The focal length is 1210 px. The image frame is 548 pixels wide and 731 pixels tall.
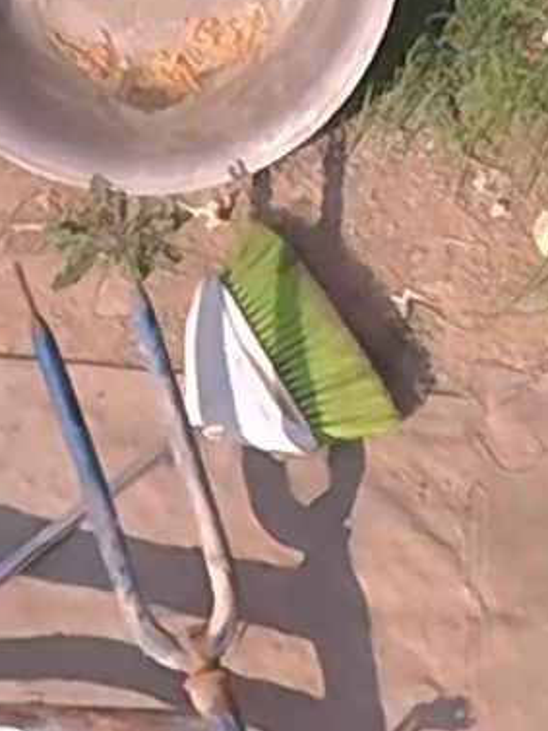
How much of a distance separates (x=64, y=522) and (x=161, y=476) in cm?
10.6

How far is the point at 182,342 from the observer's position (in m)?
1.30

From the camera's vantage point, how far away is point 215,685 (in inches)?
40.29

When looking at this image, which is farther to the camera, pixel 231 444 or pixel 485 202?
pixel 485 202

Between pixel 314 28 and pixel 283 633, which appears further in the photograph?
pixel 314 28

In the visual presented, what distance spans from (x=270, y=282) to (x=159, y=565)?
329 mm

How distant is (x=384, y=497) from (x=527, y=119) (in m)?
0.50

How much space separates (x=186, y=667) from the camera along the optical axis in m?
1.03

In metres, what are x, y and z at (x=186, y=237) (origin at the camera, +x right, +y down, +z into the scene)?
(-0.100, -0.147, 1.381)

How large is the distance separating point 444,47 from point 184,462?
0.64 metres

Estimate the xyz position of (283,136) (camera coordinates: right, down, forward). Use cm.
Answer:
(1.1, -25.9, 135.9)

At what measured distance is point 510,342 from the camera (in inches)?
51.32

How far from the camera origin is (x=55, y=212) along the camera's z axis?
1394 millimetres

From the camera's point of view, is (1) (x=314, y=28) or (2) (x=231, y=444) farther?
(1) (x=314, y=28)

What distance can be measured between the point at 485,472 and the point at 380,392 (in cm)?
13.4

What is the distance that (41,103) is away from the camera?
4.679 feet

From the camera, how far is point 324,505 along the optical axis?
121.5 cm

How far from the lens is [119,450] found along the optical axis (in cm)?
123.3

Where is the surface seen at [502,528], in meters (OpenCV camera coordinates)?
(0.226, 0.161, 1.199)

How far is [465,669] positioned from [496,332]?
0.37 metres

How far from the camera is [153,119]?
144.8 centimetres
